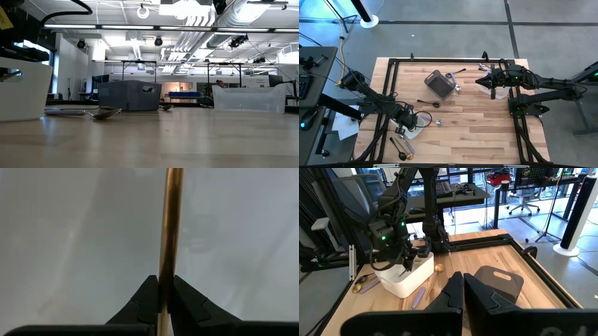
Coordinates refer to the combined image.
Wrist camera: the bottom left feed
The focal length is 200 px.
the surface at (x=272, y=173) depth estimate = 129 millimeters
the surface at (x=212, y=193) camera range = 132 millimeters
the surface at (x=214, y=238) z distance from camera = 141 millimeters
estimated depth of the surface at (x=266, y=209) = 136 millimeters
